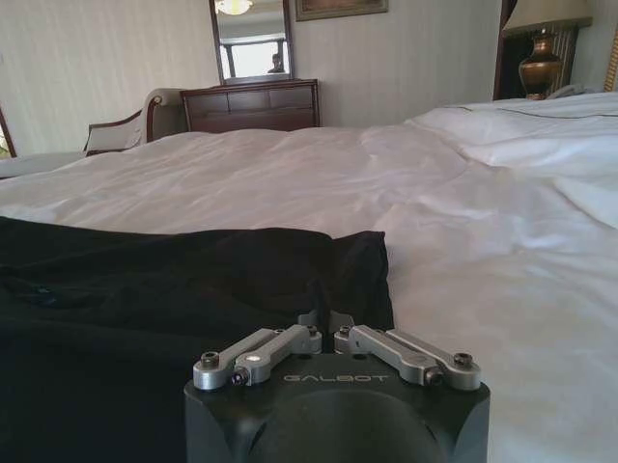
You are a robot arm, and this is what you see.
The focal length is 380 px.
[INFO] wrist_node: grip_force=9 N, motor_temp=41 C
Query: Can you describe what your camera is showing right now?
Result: I'm looking low across a wide, rumpled white cover, with a dark piece of fabric lying on it right in front of my gripper. Behind it are a wooden dresser with a mirror above it, a seat with a curved wooden frame on the left, and a lamp on the right. The walls are pale, and part of a framed picture shows at the top.
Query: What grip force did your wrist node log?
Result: The logged grip force was 9 N.
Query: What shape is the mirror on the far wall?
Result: It is a tall rectangle.
Query: How much further away from here is pixel x=331, y=131 than the point @ x=406, y=183?
Result: Roughly 81 centimeters.
Query: Please compute the straight-line distance between the point @ x=406, y=183 and the dresser @ x=249, y=104.
Result: Roughly 278 centimeters.
Query: Report the depth value at pixel x=516, y=120.
Result: Roughly 82 centimeters.
Query: Say which is nearer to the lens: the dresser @ x=249, y=104 or pixel x=584, y=329.
Result: Pixel x=584, y=329.
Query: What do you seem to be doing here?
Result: Handling a dark cloth, perhaps folding it.
